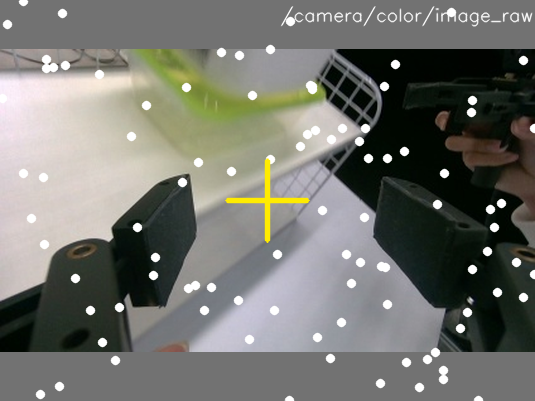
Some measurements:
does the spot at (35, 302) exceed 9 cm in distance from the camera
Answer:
No
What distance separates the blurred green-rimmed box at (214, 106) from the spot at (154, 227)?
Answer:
10.6 cm
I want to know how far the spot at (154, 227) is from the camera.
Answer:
7.2 cm
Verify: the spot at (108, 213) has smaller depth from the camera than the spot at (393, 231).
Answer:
No
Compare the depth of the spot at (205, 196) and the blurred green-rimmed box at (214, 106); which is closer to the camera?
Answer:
The blurred green-rimmed box at (214, 106)
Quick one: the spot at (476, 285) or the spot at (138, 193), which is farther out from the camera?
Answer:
The spot at (138, 193)
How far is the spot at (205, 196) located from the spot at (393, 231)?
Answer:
12.2 cm
